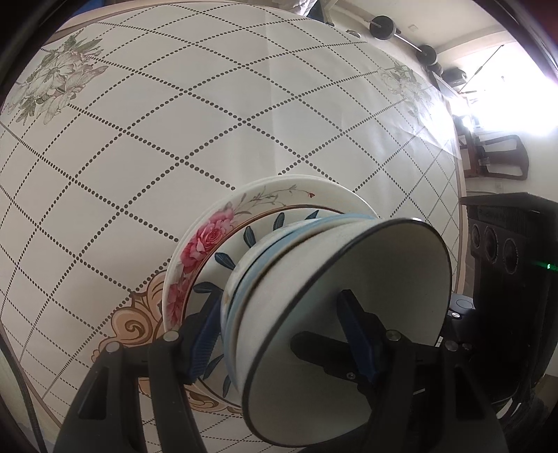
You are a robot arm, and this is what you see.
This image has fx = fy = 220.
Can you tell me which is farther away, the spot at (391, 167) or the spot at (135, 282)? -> The spot at (391, 167).
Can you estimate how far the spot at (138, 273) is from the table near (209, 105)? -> 5.9 in.
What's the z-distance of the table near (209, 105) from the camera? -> 5.8 in.
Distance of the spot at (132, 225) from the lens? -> 5.3 in.
